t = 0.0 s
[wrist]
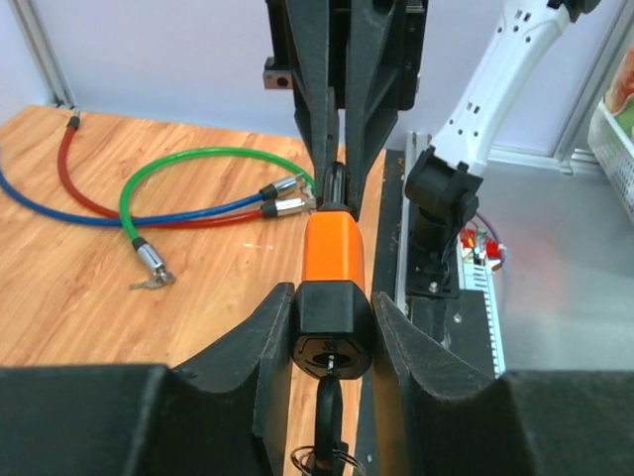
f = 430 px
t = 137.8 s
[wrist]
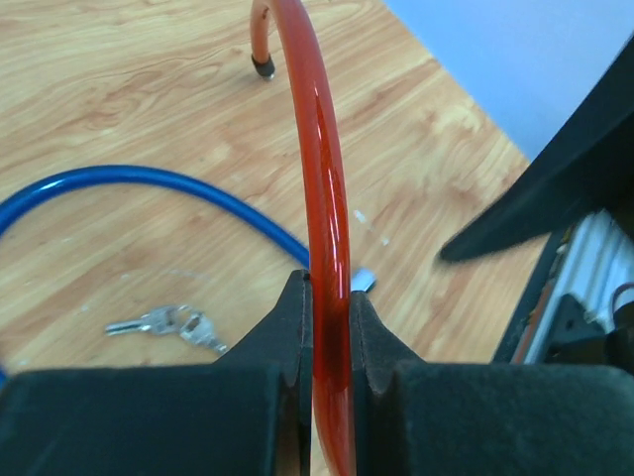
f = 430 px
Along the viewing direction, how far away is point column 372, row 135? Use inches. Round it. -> 17
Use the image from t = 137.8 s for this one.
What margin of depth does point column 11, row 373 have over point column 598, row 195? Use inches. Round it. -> 3
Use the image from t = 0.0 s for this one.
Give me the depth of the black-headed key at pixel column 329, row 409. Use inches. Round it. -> 4
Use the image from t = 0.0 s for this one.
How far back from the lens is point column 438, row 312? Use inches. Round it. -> 21
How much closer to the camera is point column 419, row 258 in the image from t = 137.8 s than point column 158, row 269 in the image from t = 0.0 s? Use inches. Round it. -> 6
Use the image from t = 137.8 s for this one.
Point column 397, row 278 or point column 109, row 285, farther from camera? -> point column 397, row 278
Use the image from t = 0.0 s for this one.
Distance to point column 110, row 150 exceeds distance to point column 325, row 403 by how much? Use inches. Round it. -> 26
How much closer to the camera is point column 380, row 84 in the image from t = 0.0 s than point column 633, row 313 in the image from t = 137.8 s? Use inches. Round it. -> 5
